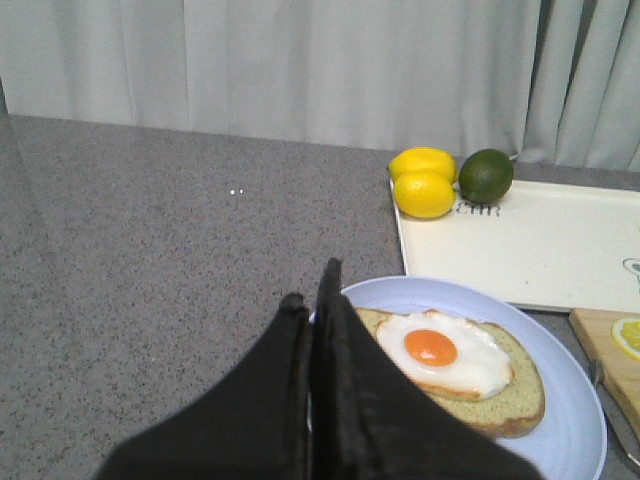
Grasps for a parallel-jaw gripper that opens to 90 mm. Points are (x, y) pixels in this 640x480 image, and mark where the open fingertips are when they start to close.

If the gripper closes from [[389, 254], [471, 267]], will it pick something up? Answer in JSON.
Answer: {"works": false, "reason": "off_balance"}

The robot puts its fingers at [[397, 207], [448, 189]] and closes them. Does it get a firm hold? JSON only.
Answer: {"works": false, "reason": "finger_hits_object"}

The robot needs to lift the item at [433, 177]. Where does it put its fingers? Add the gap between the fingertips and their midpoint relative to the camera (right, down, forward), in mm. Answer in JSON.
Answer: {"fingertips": [[387, 191], [459, 199]], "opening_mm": 88, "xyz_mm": [127, -27, 606]}

